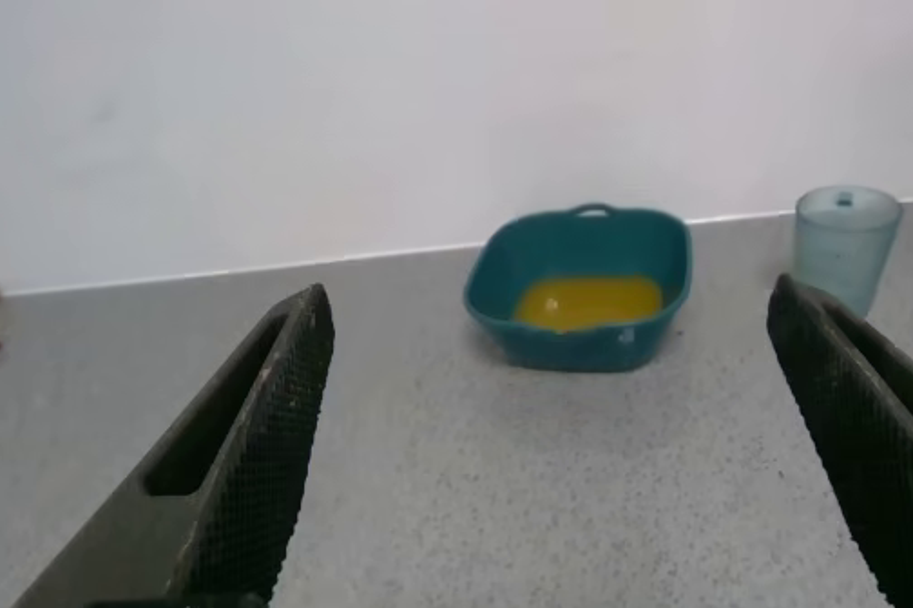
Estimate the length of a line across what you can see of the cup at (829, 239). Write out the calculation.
True size ≈ 8.1 cm
Edges: (794, 228), (886, 259)
Size in pixels = √((886 − 794)² + (259 − 228)²) = 97 px
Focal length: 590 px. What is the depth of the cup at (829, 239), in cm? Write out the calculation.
Distance = focal length × true size ÷ size in pixels = 590 × 8.1 ÷ 97 = 49.3 cm
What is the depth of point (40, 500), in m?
0.554
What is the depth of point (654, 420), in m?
0.503
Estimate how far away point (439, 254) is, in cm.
80.6
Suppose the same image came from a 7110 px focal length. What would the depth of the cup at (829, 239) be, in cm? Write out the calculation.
Distance = focal length × true size ÷ size in pixels = 7110 × 8.1 ÷ 97 = 593.7 cm
